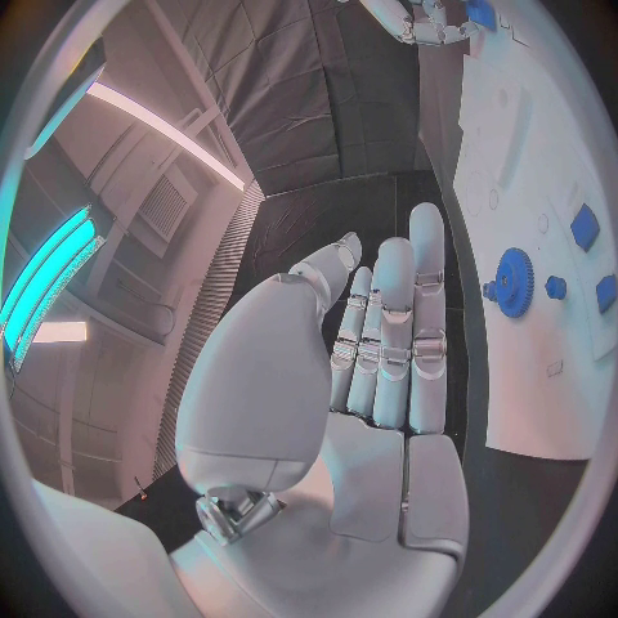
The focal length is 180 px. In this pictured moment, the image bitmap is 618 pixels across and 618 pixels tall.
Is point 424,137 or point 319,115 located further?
point 319,115

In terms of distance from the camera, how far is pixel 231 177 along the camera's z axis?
1.726m

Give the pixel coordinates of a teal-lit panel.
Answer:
[46,276]

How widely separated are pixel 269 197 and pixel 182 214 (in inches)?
50.57

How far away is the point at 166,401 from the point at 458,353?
2296 mm

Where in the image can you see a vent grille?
[161, 207]

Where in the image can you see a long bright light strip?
[168,129]

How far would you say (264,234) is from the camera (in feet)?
4.368

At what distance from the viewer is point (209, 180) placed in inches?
76.67

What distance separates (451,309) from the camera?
0.668 m

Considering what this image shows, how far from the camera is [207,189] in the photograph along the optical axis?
1.973 metres

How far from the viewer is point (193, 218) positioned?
72.52 inches

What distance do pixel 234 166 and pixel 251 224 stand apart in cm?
120.2

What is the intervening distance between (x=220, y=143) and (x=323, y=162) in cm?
213.9

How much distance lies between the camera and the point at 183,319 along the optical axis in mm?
1508

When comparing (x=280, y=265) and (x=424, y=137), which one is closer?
(x=424, y=137)

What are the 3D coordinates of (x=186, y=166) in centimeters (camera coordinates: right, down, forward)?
(-158.7, -144.8, 158.6)

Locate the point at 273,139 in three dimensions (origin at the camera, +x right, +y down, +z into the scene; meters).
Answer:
(-0.278, -0.989, 1.026)

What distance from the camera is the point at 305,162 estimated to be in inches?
44.47

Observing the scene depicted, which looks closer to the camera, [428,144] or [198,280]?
[428,144]
